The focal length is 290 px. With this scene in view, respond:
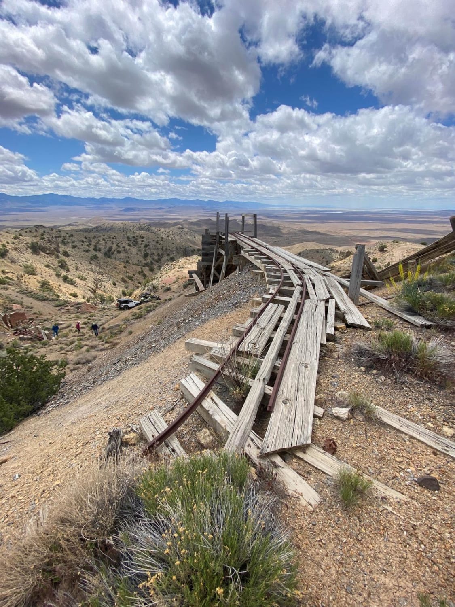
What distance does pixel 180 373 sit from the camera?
483 cm

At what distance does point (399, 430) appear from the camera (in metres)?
2.98

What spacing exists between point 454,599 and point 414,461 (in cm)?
107

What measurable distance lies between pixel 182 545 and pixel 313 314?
4.80 meters

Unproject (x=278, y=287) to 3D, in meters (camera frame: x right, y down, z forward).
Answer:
(1.38, -0.42, 7.96)

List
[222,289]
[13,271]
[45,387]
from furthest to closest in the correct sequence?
1. [13,271]
2. [222,289]
3. [45,387]

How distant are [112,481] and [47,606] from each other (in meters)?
0.68

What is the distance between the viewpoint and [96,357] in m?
14.0

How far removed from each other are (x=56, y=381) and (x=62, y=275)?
32.7 meters

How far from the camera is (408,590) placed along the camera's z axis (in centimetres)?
173

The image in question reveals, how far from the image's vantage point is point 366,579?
5.91 ft

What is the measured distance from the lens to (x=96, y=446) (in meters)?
3.46

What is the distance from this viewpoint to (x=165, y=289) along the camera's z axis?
2758 cm

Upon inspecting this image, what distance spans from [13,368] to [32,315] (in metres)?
15.5

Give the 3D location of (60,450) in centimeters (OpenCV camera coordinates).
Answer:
(-214, 189, 378)

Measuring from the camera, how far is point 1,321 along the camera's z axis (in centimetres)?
2042

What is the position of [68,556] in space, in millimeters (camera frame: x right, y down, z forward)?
(-986, 1565, 1822)

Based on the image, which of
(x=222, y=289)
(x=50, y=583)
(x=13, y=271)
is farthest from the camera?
(x=13, y=271)

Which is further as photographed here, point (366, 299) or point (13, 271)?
point (13, 271)

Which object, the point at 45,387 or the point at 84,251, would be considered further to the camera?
the point at 84,251

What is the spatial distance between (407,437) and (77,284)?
4092 centimetres

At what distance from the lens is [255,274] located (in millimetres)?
11953

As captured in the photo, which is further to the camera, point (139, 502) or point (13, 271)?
point (13, 271)
